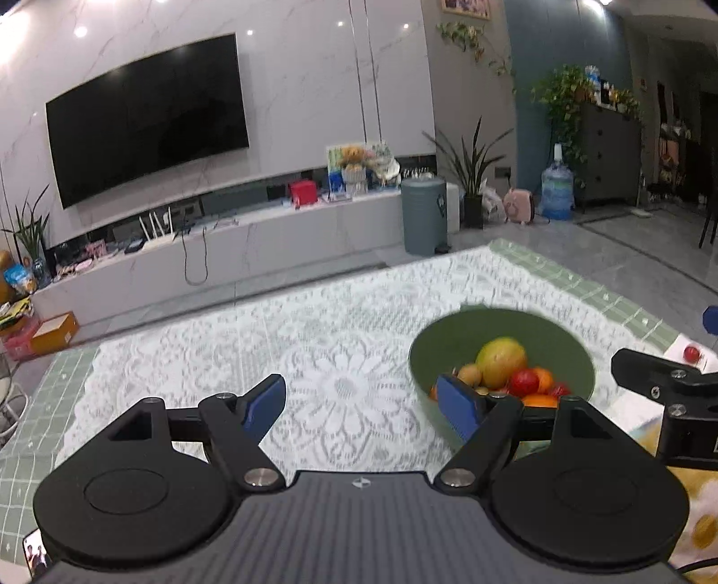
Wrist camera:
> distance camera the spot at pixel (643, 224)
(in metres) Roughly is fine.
That's 2.07 metres.
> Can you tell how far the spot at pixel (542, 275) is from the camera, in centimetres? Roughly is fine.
62 centimetres or so.
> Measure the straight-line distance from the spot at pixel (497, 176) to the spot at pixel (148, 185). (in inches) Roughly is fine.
roughly 95 inches
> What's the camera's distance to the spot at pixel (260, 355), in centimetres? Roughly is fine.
Its depth is about 49 centimetres.
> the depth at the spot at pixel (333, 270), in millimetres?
Around 1776 millimetres.
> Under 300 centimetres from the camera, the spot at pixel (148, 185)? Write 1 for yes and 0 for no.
1
